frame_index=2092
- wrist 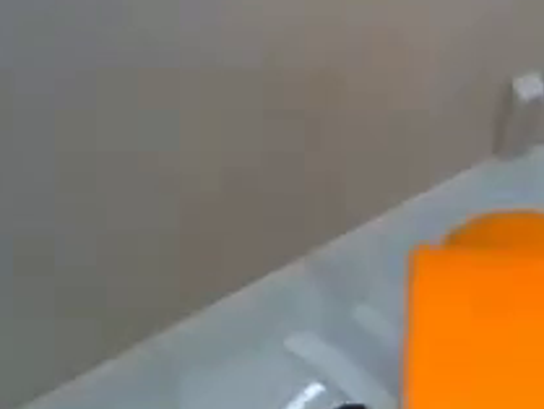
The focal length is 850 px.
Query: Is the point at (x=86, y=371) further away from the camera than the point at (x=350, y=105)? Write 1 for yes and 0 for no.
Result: 1
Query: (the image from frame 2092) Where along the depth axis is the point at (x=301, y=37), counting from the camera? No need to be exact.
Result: About 94 millimeters.
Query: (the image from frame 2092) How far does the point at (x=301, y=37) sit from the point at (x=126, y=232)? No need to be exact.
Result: Estimated: 34 millimeters.
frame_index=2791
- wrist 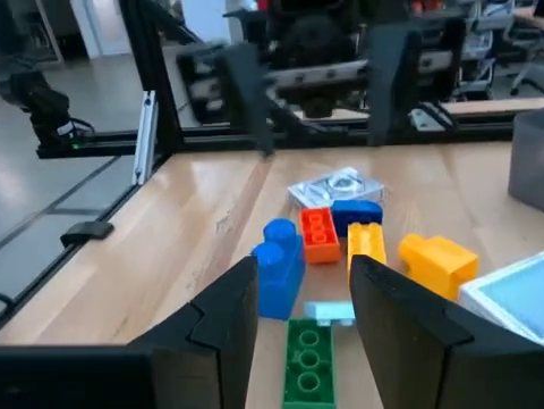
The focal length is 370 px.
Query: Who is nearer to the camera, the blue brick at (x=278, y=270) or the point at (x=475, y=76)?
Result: Should be the blue brick at (x=278, y=270).
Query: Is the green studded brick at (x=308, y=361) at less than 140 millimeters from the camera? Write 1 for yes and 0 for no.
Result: 0
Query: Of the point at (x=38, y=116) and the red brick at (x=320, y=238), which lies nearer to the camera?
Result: Pretty sure it's the red brick at (x=320, y=238).
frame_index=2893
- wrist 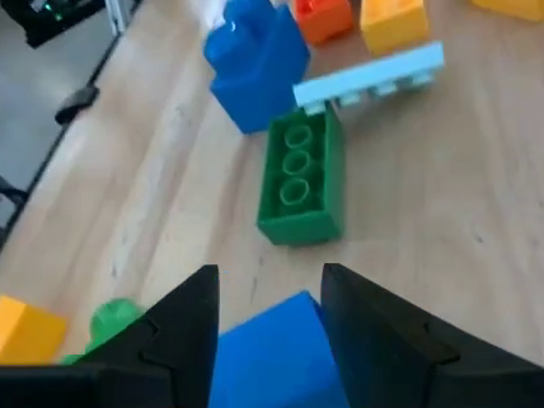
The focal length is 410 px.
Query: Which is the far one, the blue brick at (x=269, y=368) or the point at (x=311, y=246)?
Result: The point at (x=311, y=246) is the farther one.
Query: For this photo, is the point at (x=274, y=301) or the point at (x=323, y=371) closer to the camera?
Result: It's the point at (x=323, y=371).
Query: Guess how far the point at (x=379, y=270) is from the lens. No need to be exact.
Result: Close to 164 millimeters.
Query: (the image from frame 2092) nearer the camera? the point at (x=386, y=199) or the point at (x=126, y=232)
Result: The point at (x=126, y=232), I think.
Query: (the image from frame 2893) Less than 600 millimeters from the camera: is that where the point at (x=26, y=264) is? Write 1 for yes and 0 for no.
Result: 1
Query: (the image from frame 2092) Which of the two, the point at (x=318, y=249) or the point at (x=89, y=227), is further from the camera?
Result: The point at (x=318, y=249), by depth.
